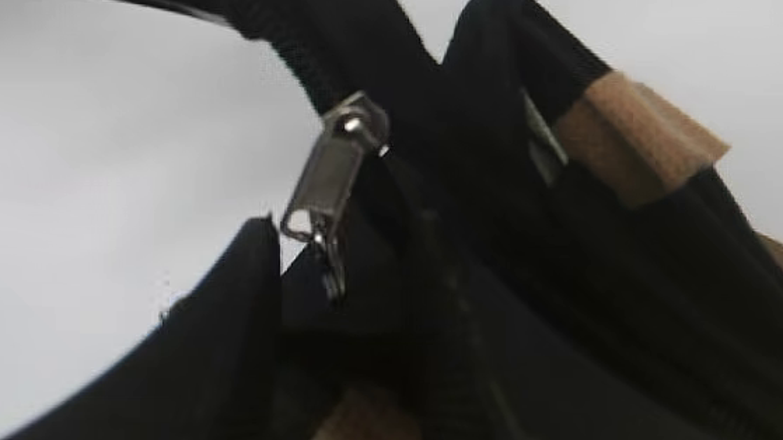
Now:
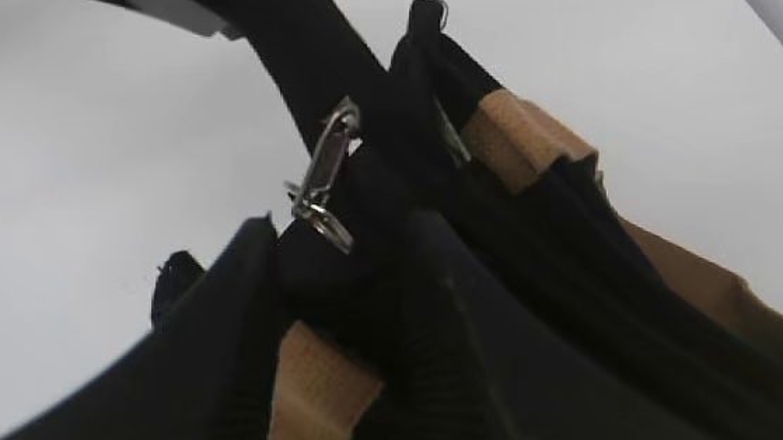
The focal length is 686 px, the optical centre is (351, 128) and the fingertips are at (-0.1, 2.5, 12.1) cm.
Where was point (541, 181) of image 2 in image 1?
[674, 200]
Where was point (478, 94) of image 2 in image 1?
[582, 79]
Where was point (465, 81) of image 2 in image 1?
[564, 63]
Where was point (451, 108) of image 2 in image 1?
[541, 95]
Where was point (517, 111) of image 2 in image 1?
[639, 104]
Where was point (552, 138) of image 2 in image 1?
[688, 140]
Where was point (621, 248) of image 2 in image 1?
[772, 279]
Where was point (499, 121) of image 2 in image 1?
[613, 117]
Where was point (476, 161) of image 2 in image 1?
[576, 165]
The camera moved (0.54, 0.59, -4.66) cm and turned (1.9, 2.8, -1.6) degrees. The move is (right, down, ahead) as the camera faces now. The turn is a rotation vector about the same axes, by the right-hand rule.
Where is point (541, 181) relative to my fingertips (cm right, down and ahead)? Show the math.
Same point in image 1: (674, 200)
Lens distortion: small
With the camera's turn undone = (674, 200) rotated by (-1.9, -2.8, 1.6) degrees = (633, 230)
Disparity in x = 633 − 541 = 92 px
Pixels from centre = 633 − 351 = 282 px
Depth = (focal length × move right − pixels from centre × move ahead) ÷ disparity = (686 × 0.54 − 282 × (-4.66)) ÷ 92 = (370.44 − (-1314.12)) ÷ 92 = 1684.56 ÷ 92 = 18.3 cm
Right of the camera = (x − centre x) × depth ÷ focal length = (541 − 351) × 18.3 ÷ 686 = 5.1 cm
Down from the camera = (y − centre y) × depth ÷ focal length = (181 − 128) × 18.3 ÷ 686 = 1.4 cm
Offset = (right, down, depth) − fingertips = (5.1, 1.4, 18.3) − (-0.1, 2.5, 12.1) = (5.2, -1.1, 6.2) cm
Between the fingers? no
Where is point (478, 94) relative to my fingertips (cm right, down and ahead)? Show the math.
Same point in image 1: (582, 79)
Lens distortion: small
With the camera's turn undone = (582, 79) rotated by (-1.9, -2.8, 1.6) degrees = (546, 108)
Disparity in x = 546 − 478 = 68 px
Pixels from centre = 546 − 351 = 195 px
Depth = (focal length × move right − pixels from centre × move ahead) ÷ disparity = (686 × 0.54 − 195 × (-4.66)) ÷ 68 = (370.44 − (-908.7)) ÷ 68 = 1279.14 ÷ 68 = 18.8 cm
Right of the camera = (x − centre x) × depth ÷ focal length = (478 − 351) × 18.8 ÷ 686 = 3.5 cm
Down from the camera = (y − centre y) × depth ÷ focal length = (94 − 128) × 18.8 ÷ 686 = -0.9 cm
Offset = (right, down, depth) − fingertips = (3.5, -0.9, 18.8) − (-0.1, 2.5, 12.1) = (3.6, -3.4, 6.7) cm
Between the fingers? no
